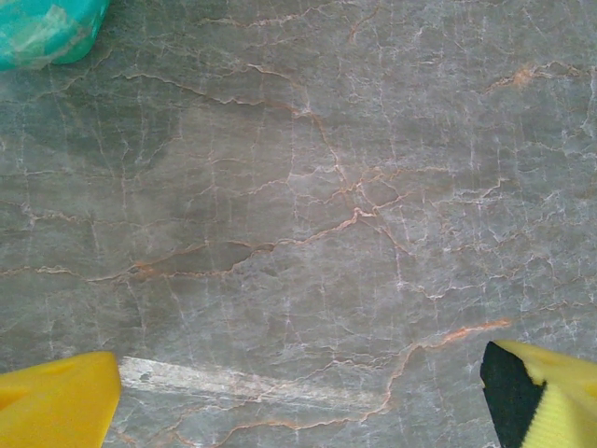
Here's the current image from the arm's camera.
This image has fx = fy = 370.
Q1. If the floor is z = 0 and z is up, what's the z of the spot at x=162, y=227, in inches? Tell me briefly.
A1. Its height is 0.0 in.

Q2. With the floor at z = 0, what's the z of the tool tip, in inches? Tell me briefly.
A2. The drop is 4.5 in.

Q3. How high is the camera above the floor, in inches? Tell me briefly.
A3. The camera is at 8.0 in.

